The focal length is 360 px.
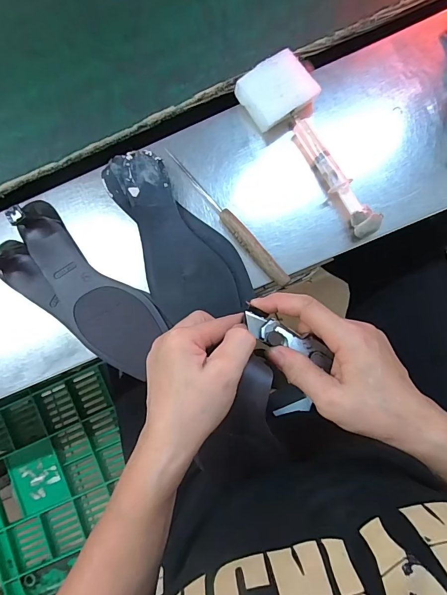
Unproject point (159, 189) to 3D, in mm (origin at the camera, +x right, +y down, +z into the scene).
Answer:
(-65, -111, 367)

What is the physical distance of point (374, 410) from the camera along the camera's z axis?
24.5cm

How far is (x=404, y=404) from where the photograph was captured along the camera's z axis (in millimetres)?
245

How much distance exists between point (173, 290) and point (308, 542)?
0.246 m

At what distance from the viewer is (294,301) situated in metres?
0.281

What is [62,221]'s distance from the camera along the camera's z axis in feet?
1.305

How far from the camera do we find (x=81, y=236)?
1.304ft

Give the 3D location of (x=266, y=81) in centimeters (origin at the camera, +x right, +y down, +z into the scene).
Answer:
(4.5, -22.2, 36.6)

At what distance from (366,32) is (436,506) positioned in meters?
0.479

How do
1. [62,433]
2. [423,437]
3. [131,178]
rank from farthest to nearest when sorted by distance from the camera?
[62,433]
[131,178]
[423,437]

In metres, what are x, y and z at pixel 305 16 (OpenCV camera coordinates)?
(0.097, -0.333, 0.423)

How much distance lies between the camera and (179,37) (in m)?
0.430

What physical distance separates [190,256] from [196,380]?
16.3cm

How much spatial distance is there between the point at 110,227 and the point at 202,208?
0.348 ft

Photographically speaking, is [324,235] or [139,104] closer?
[324,235]

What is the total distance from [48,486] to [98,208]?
1.674 ft

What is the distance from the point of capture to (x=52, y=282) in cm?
38.3

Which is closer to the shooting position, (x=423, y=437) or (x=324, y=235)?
(x=423, y=437)

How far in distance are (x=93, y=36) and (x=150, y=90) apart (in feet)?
0.330

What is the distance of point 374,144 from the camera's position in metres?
0.379

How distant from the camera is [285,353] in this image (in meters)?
0.281

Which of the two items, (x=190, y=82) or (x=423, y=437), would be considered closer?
(x=423, y=437)

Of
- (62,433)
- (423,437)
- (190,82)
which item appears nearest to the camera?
(423,437)
